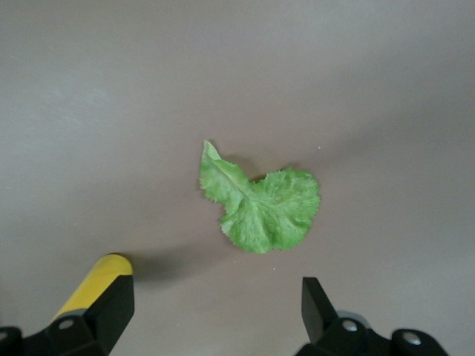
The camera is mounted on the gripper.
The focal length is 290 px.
> can u tell if the leaf at pixel (271, 211) is left or right of gripper
Format: JSON
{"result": "right"}
> How far in front of the tool tip does the leaf at pixel (271, 211) sit along the gripper's axis, ignoring sideways offset, in cm? Format: JSON
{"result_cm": 19.3}
